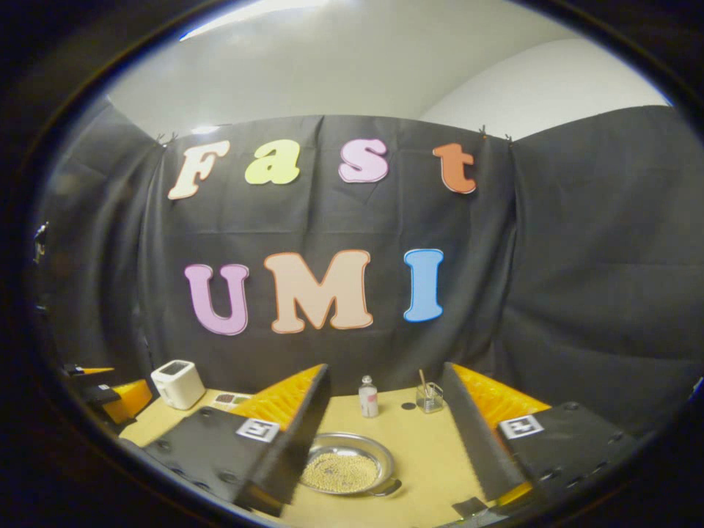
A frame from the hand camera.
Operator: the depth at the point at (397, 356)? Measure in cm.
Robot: Approximately 84 centimetres.
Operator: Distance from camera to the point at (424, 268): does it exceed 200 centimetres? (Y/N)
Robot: N.
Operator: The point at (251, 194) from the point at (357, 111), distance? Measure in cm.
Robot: Approximately 200 centimetres.
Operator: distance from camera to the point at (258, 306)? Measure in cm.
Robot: Approximately 76 centimetres.
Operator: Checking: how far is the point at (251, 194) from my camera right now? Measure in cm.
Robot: Approximately 75 centimetres.
